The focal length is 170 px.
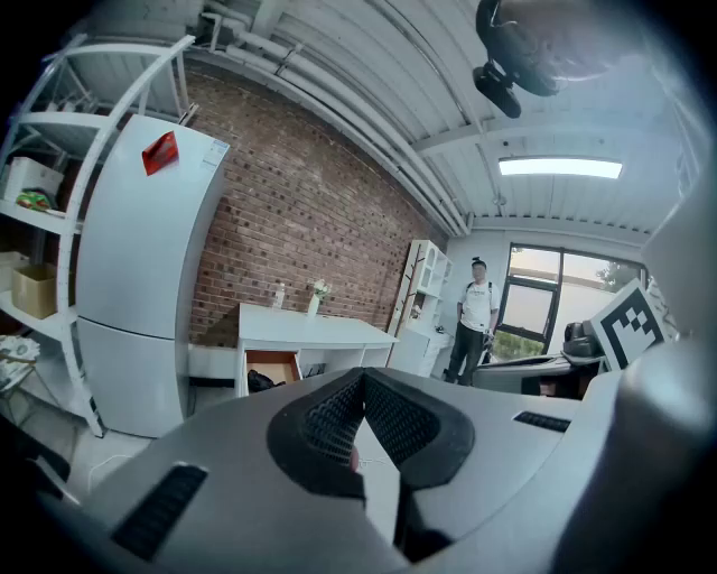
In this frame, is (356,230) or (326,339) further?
(356,230)

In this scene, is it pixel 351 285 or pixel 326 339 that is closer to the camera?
pixel 326 339

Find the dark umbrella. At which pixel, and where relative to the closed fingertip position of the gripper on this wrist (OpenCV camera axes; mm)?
(259,381), offset (-493, 410, 569)

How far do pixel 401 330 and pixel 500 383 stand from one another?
5.876 feet

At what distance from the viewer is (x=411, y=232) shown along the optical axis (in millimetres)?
2287

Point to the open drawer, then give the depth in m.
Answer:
[278,362], 0.894 m

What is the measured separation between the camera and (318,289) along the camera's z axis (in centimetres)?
134.1

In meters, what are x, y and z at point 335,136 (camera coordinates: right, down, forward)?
(-0.240, -1.448, 1.317)

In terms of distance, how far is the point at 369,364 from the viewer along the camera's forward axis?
1.292 m

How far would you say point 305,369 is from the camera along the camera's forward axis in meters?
1.456

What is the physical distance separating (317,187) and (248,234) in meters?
0.709

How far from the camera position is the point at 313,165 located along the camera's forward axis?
1.263m

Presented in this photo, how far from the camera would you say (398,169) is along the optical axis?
1.691 metres

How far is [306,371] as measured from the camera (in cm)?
146.4

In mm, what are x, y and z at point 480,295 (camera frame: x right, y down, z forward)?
(1502, 125, 1868)

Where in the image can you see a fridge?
(139, 280)

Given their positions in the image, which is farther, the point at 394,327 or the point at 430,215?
the point at 430,215

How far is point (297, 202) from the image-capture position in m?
1.257

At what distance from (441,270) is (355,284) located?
1483 millimetres

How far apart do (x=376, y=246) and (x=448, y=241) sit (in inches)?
76.97
